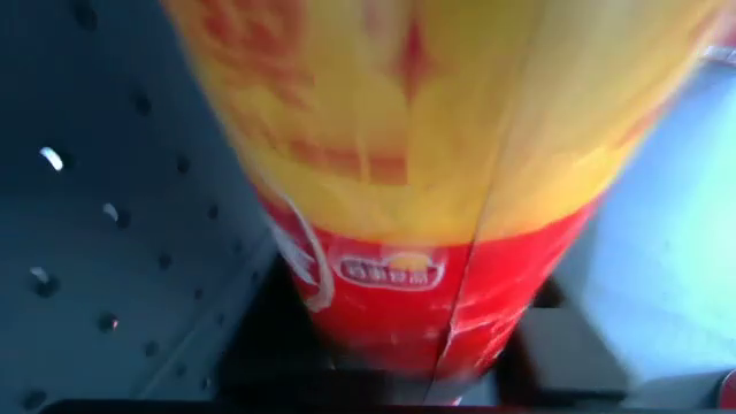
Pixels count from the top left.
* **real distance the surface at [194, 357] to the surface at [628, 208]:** 10.2 inches
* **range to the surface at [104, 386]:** 4.9 inches
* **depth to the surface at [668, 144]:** 10.9 inches
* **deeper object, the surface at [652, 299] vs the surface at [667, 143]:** the surface at [667, 143]
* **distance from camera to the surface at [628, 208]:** 9.4 inches
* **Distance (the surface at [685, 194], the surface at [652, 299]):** 3.7 inches
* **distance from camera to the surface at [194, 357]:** 6.4 inches
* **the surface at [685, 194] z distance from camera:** 9.7 inches
